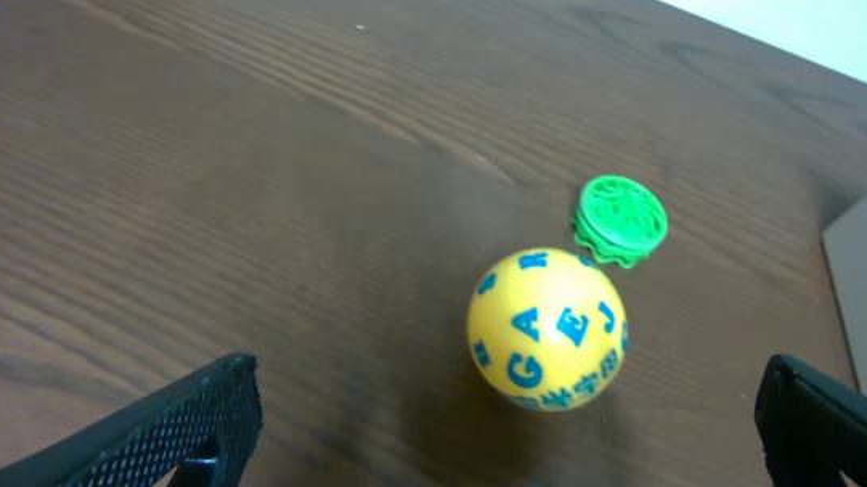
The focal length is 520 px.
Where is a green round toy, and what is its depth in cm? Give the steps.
Location: (620, 212)
Edge pixels: (583, 189), (651, 250)
Span in pixels = sqrt((651 - 583)^2 + (250 - 189)^2) = 91 px
Actual span ≈ 5.0 cm
Depth = focal length * actual span / span in pixels = 520 * 5.0 / 91 = 28.6 cm
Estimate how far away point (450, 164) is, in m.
0.314
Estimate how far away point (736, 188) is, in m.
0.372
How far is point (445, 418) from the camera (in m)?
0.215
